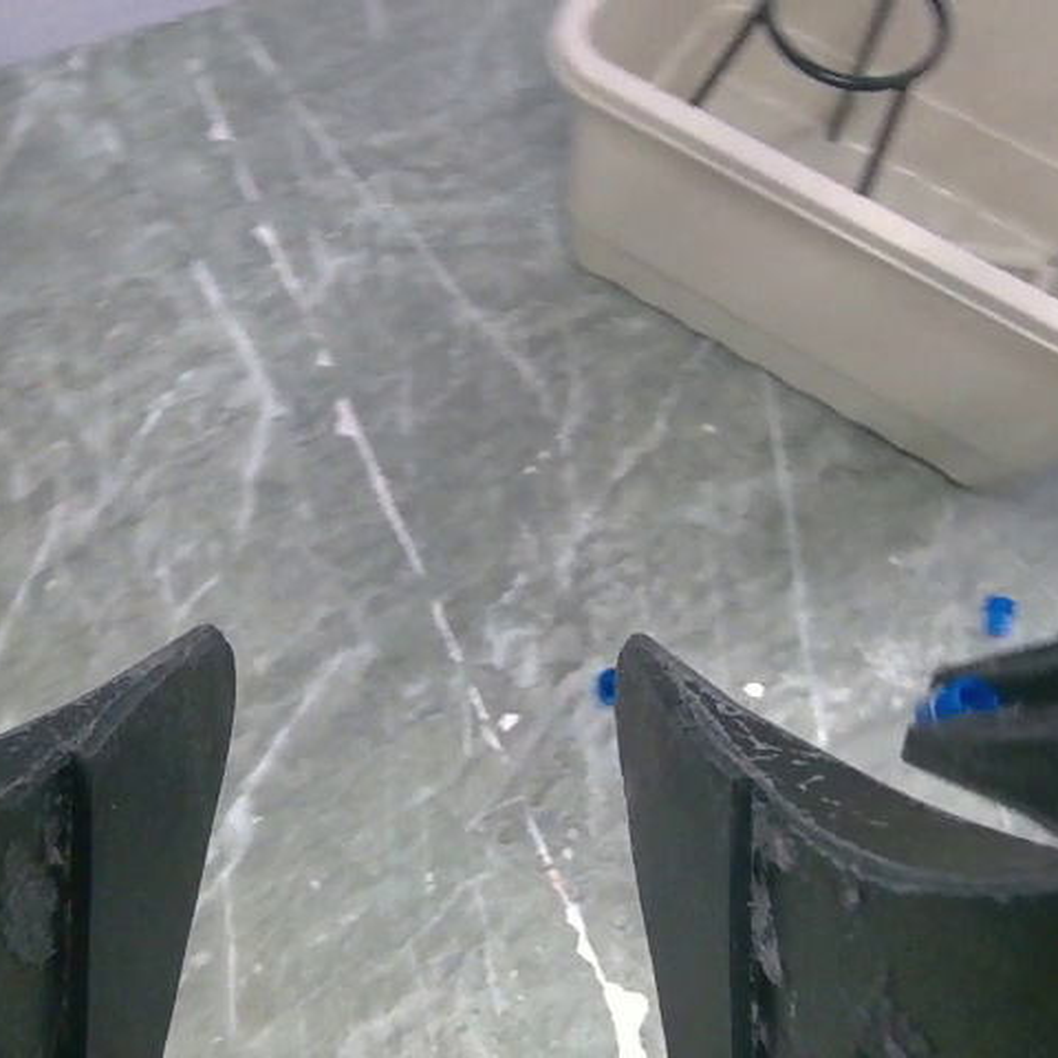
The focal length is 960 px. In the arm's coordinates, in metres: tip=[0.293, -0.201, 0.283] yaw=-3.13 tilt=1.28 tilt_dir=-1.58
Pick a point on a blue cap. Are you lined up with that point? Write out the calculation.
Blue cap: at (968, 695)
Going straight down, the gripper lands at: (410, 825)
Offset right in the image: about 0.130 m
Offset up in the image: about 0.011 m
Image right, in the arm's axes = (cos(yaw), sin(yaw)) = (cos(-3.13), sin(-3.13)) = (-1.000, -0.012)
Image up, in the arm's axes = (-sin(yaw), cos(yaw)) = (0.012, -1.000)
Move = offset right * image right + offset up * image up = 0.130 * (-1.000, -0.012) + 0.011 * (0.012, -1.000) = (-0.130, -0.013) m
New position = tip + move = (0.293, -0.201) + (-0.130, -0.013) = (0.163, -0.214) m
Distance to move = sqrt((-0.130)^2 + (-0.013)^2) = 0.131 m
Lined up (within 0.02 m)? 0.131 >= 0.02, so no
